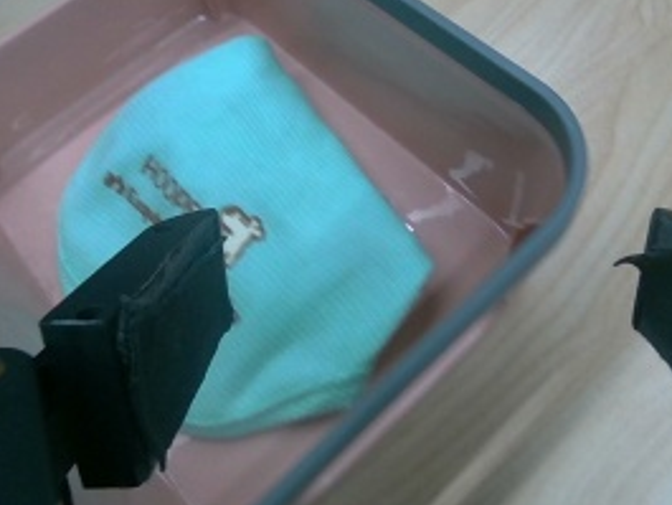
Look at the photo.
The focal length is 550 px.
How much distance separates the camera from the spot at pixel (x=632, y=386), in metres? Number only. 0.208
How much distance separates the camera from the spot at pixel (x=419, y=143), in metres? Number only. 0.253
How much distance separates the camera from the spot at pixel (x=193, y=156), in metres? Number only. 0.246
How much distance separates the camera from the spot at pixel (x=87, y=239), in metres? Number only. 0.260
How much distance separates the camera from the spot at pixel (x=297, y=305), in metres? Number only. 0.216
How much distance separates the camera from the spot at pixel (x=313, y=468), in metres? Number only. 0.145
